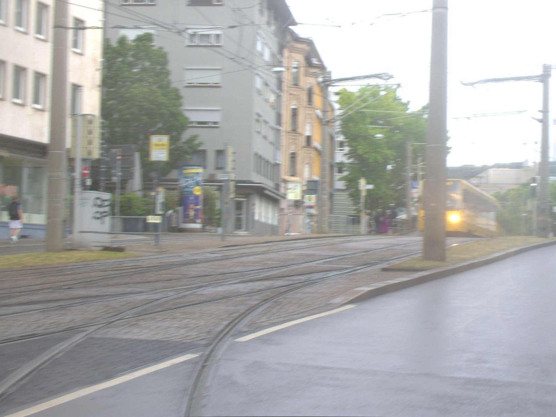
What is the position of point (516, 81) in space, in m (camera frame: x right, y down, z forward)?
(10.71, -5.66, 53.37)

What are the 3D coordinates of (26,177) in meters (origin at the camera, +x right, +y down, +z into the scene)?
(-10.95, -1.32, 51.80)

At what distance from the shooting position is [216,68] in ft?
258

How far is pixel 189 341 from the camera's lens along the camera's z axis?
12.2 metres

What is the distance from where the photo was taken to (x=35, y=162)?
47559 mm

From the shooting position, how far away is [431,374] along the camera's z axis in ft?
34.6

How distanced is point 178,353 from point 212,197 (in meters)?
58.9

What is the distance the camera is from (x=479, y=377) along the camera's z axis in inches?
408

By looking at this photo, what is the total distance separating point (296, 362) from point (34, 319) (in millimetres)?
4412

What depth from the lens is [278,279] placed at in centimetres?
2192

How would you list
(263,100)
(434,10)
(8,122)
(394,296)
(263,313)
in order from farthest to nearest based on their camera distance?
(263,100) → (8,122) → (434,10) → (394,296) → (263,313)

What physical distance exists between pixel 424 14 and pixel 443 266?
612cm

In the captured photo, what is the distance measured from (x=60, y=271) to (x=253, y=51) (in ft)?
185

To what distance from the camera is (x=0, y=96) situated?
142ft

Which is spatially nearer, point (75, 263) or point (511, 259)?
point (75, 263)

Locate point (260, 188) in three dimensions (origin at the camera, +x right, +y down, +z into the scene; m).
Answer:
(-1.13, -1.28, 77.88)

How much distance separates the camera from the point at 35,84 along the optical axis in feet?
151

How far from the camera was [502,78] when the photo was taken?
5342 cm

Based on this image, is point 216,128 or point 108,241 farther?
point 216,128

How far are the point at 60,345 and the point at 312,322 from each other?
3602 millimetres

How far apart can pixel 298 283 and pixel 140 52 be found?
54.6m

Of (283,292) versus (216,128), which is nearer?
(283,292)

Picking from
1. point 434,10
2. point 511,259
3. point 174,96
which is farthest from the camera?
point 174,96
